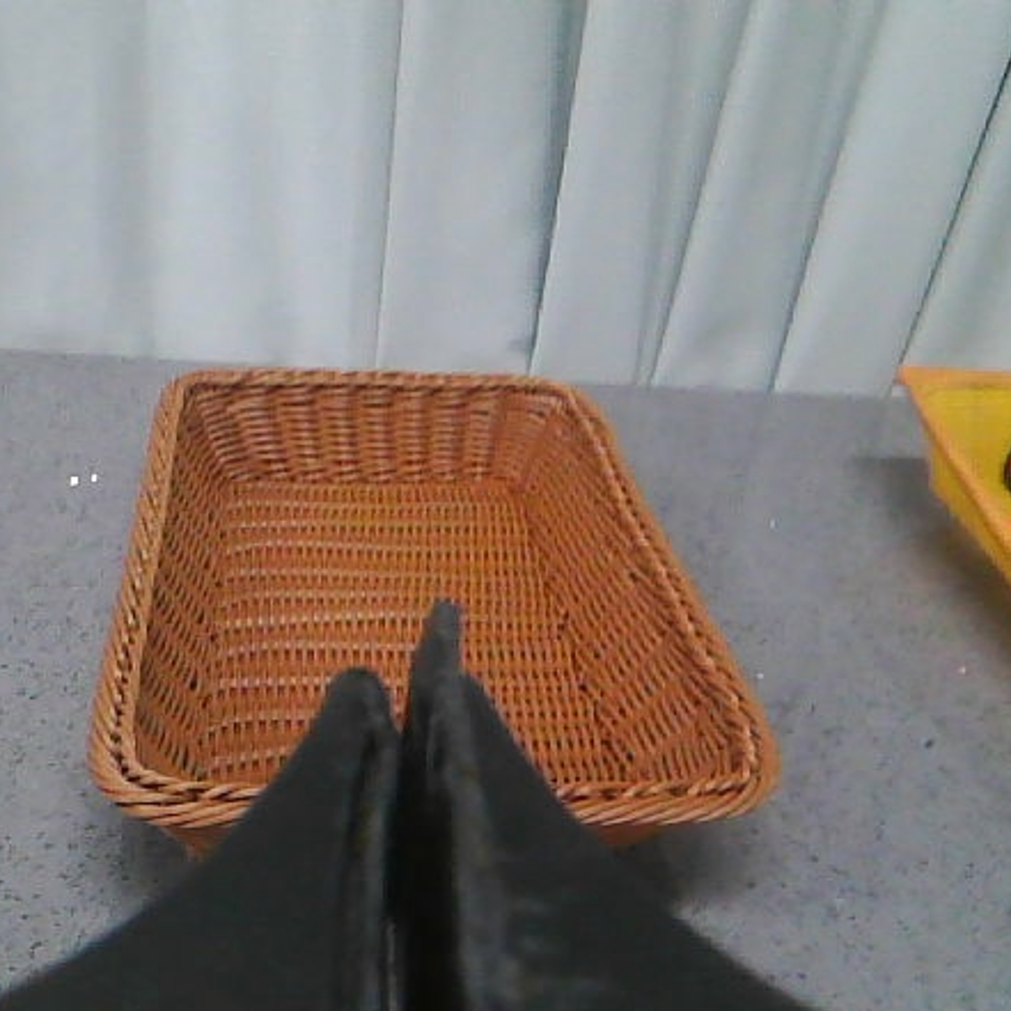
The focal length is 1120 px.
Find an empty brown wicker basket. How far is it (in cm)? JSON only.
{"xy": [601, 553], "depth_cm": 54.7}
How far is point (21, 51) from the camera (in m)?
0.695
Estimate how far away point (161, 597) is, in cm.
47.6
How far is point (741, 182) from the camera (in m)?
0.773
